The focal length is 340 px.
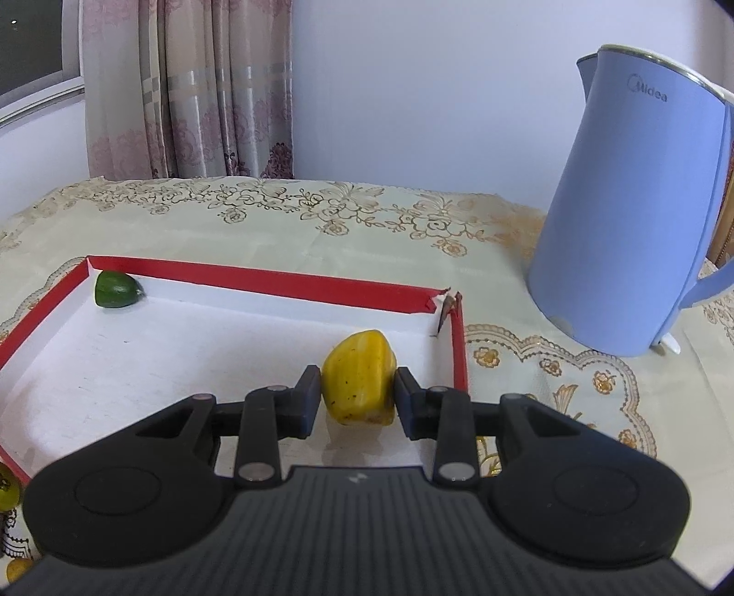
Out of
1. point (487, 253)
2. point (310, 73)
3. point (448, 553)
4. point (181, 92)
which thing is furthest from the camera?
point (310, 73)

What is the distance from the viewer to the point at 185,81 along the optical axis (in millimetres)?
639

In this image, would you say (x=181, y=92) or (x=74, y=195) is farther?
(x=181, y=92)

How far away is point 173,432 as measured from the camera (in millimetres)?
73

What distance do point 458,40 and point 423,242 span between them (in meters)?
0.712

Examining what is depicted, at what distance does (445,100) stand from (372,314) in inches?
31.82

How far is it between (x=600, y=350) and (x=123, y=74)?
3.237 ft

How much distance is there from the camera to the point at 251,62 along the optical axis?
0.796 meters

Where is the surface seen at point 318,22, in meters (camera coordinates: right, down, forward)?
(-0.121, -0.857, 0.841)

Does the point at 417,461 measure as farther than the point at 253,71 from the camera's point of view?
No

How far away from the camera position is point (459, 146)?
84.7 cm

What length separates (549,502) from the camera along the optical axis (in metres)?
0.043

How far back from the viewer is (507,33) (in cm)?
59.1

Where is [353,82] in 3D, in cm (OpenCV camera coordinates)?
(-0.8, -63.7, 90.8)

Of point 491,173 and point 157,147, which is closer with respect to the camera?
point 157,147

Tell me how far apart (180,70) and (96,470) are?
89.0cm

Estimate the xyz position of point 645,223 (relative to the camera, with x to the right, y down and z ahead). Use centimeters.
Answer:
(19.8, -4.6, 16.8)

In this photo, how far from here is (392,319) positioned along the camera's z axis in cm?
22.6

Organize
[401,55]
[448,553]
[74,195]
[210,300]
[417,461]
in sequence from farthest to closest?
1. [401,55]
2. [74,195]
3. [210,300]
4. [417,461]
5. [448,553]

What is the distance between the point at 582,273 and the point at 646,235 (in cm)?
6.1

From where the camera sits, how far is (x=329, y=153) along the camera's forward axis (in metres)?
1.092

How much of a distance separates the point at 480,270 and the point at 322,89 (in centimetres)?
96.0

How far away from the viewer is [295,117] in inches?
42.71
